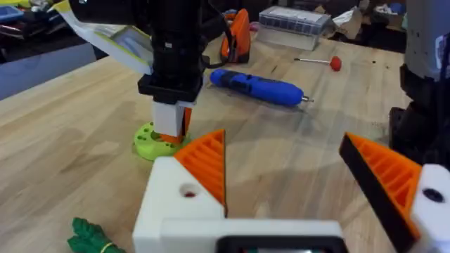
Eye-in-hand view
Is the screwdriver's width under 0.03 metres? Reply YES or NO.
NO.
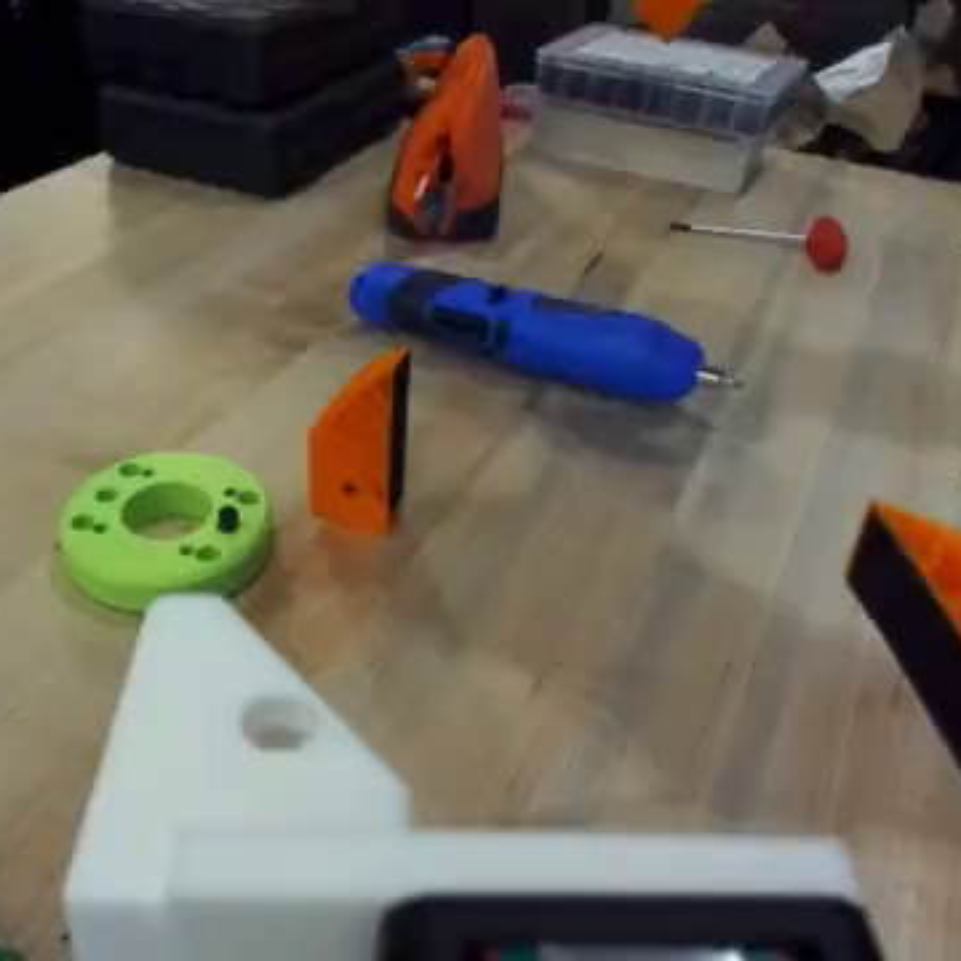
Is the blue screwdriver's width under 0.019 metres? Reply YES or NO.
NO.
